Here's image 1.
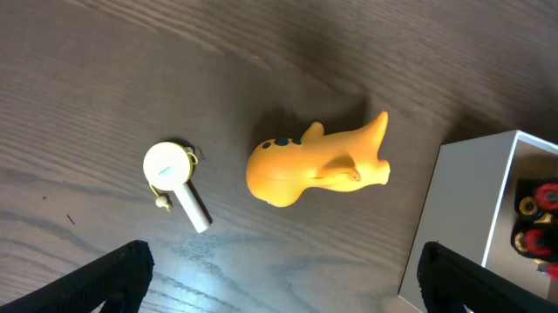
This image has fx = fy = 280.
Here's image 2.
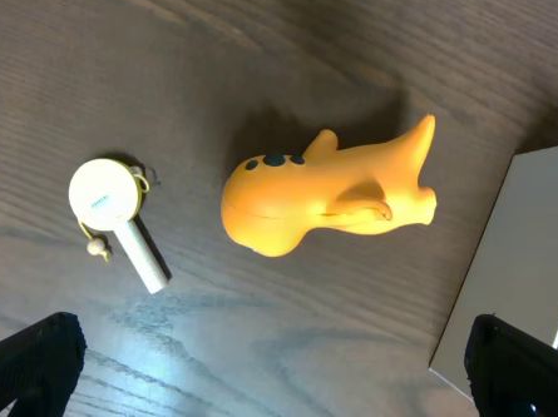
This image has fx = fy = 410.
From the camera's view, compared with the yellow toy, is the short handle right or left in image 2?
left
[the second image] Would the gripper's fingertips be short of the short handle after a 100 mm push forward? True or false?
true
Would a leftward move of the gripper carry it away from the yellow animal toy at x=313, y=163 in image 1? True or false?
true
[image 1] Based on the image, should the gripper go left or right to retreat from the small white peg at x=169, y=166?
right
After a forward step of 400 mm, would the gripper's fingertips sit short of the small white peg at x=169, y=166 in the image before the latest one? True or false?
false
